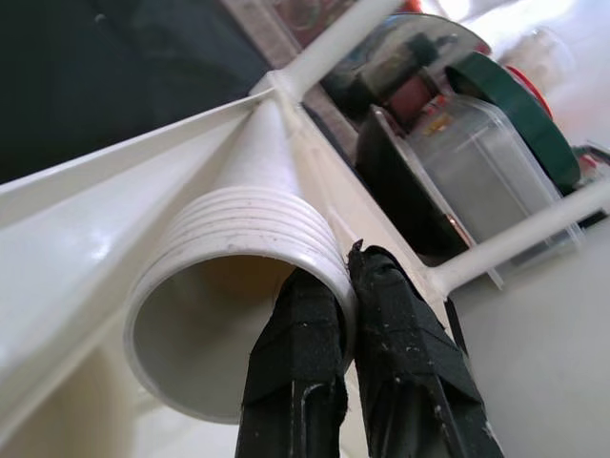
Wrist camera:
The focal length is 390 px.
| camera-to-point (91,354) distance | 127 mm |
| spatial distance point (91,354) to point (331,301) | 98 mm |
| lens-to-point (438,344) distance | 64 mm |
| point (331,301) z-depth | 72 mm |
